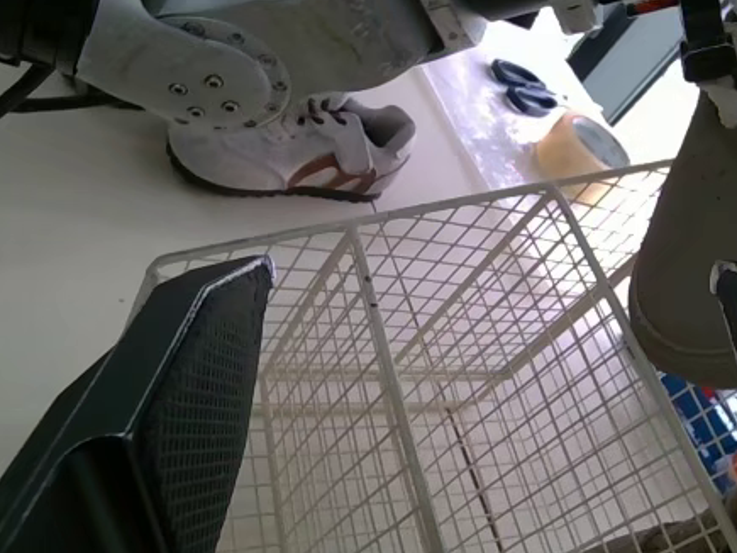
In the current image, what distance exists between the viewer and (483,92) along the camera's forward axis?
0.680 m

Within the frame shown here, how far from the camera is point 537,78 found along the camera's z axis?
0.735 meters

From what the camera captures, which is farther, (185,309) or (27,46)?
(27,46)

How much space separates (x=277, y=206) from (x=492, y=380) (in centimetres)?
17.9

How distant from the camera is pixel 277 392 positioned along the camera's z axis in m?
0.348

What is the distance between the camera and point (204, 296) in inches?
3.13

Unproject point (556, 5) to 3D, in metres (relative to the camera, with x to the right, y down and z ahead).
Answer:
(0.049, -0.071, 0.168)

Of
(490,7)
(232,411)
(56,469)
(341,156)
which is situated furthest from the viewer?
(341,156)

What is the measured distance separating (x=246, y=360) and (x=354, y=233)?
14.4cm

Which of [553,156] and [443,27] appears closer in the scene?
[443,27]

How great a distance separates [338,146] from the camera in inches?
16.74

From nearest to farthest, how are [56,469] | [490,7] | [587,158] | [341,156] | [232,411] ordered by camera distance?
[56,469], [232,411], [490,7], [341,156], [587,158]

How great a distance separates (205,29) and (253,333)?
0.411ft

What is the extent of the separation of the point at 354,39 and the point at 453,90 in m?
0.489

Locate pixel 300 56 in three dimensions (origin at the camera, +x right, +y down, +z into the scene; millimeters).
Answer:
(-20, -64, 193)

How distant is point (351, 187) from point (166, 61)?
26.3cm

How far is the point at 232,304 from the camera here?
88mm

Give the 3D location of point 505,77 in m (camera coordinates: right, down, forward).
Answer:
(0.147, -0.216, 0.700)

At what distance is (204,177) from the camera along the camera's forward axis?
40.7cm

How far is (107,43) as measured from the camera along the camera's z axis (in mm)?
192

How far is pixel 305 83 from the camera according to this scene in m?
0.204

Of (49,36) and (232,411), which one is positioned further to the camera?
(49,36)
